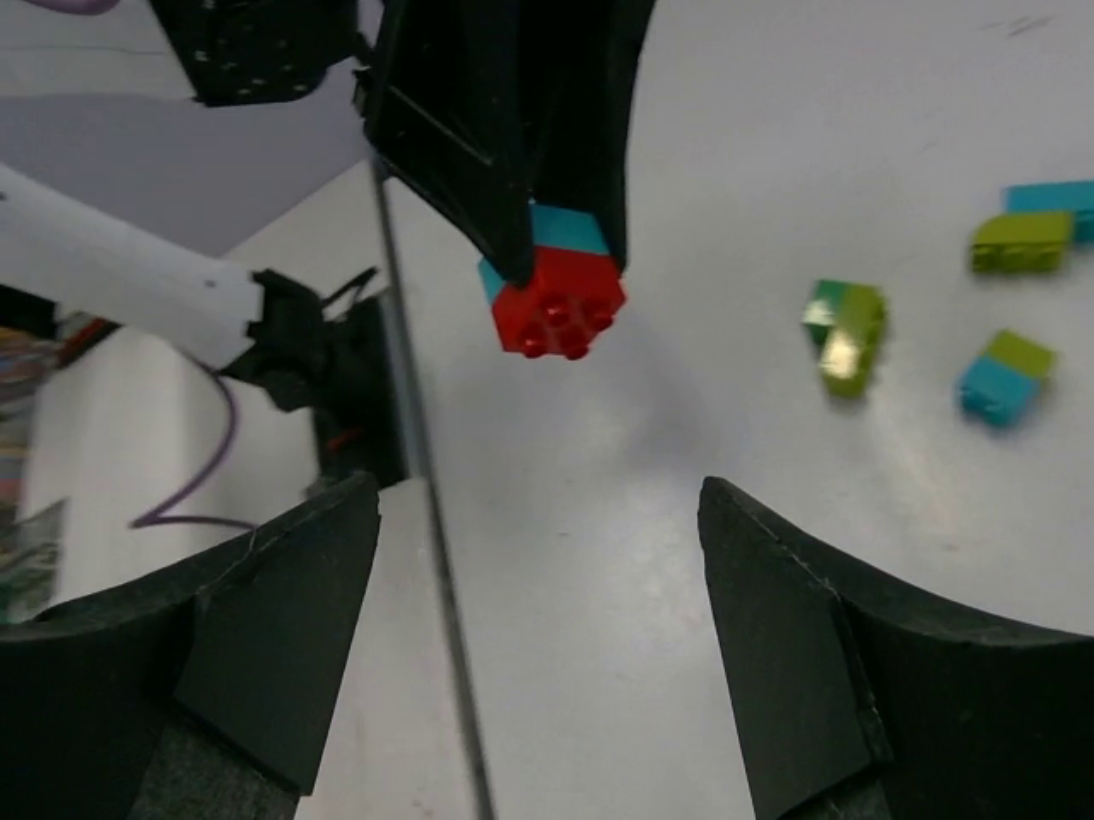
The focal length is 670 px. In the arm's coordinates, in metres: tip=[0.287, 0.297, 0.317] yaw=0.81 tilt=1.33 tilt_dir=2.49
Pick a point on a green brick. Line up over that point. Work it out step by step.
Green brick: pixel (1009, 349)
Going straight down, the gripper lands at: (770, 630)
Gap right in the image: about 0.151 m
Gap up in the image: about 0.136 m
Image right, in the arm's axes = (cos(yaw), sin(yaw)) = (cos(0.81), sin(0.81)) = (0.689, 0.724)
Image up, in the arm's axes = (-sin(yaw), cos(yaw)) = (-0.724, 0.689)
Move = gap right * image right + gap up * image up = 0.151 * (0.689, 0.724) + 0.136 * (-0.724, 0.689) = (0.006, 0.203) m
Target = tip + move = (0.287, 0.297) + (0.006, 0.203) = (0.293, 0.500) m
Distance to move = sqrt(0.006^2 + 0.203^2) = 0.203 m
Already lined up (within 0.02 m)? 0.203 >= 0.02, so no
